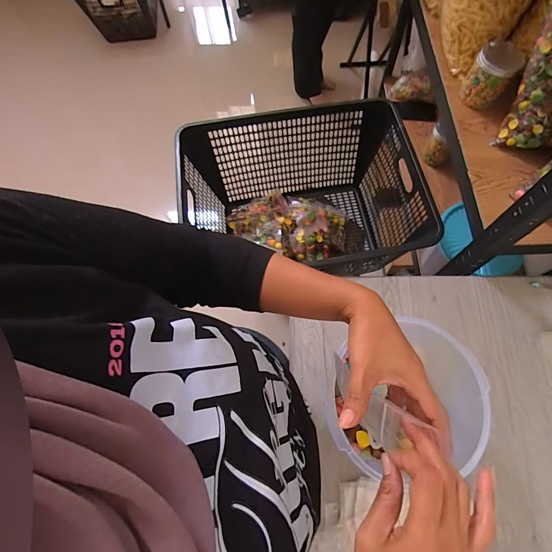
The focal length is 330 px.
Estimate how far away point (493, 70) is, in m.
0.694
